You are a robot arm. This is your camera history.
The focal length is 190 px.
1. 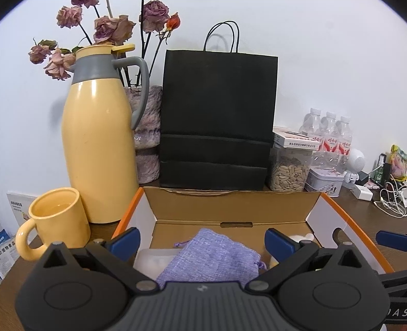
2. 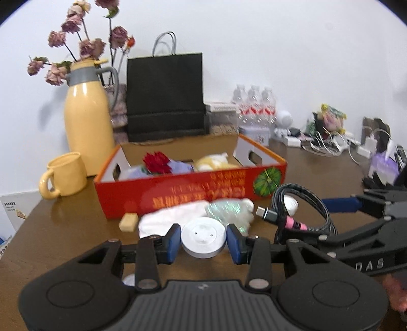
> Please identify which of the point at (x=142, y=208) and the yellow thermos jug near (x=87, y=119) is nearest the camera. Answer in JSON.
{"result": "point at (x=142, y=208)"}
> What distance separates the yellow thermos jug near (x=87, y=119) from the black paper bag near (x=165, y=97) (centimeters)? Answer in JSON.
{"result_cm": 26.5}
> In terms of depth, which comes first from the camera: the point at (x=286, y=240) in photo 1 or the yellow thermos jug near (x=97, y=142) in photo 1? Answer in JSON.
{"result": "point at (x=286, y=240) in photo 1"}
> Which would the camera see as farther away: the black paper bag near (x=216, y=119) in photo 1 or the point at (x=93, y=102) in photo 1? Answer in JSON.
{"result": "black paper bag near (x=216, y=119) in photo 1"}
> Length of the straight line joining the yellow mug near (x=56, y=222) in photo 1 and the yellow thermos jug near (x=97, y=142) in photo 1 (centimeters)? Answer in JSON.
{"result_cm": 13.7}
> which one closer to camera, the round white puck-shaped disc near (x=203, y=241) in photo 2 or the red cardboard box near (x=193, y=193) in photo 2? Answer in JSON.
{"result": "round white puck-shaped disc"}
